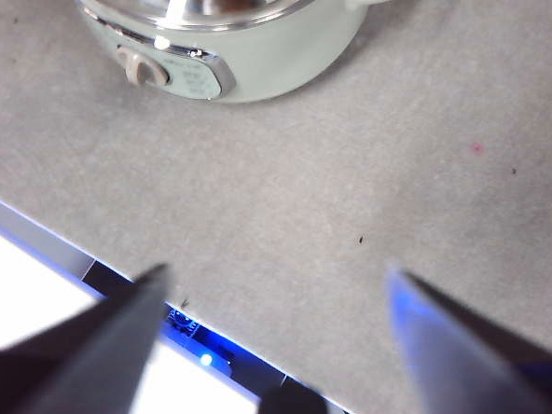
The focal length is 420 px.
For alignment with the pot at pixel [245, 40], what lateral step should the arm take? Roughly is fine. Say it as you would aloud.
left by three centimetres
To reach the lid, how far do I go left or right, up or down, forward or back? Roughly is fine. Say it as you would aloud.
left by six centimetres; up by nine centimetres; forward by twenty-seven centimetres
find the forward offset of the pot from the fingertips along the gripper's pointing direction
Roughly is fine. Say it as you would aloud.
eighteen centimetres
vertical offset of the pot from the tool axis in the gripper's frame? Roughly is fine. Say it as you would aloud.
up by seven centimetres
